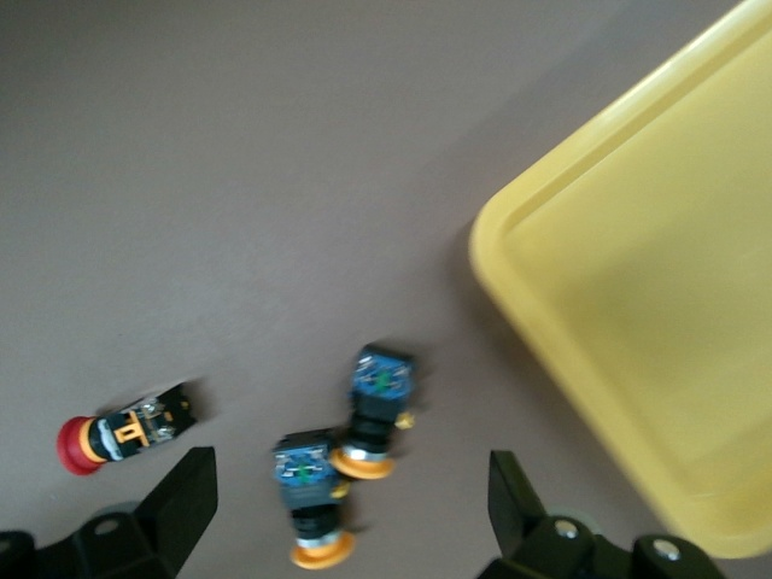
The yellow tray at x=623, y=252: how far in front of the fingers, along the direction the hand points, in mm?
133 mm
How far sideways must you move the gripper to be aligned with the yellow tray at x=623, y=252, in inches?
6.2 in right
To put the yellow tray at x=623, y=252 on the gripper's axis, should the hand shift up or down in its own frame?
up
